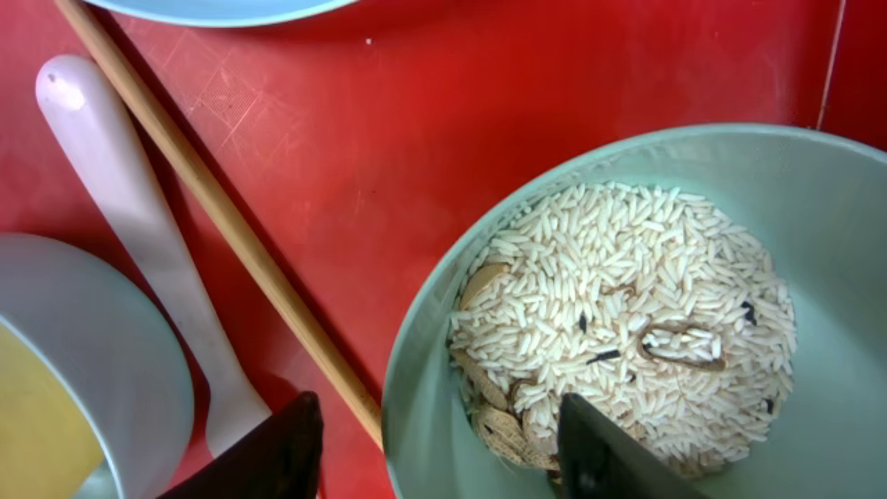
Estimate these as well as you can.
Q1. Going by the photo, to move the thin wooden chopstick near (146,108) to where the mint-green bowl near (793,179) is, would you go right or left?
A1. right

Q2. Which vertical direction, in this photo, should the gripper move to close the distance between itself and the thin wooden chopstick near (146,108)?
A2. up

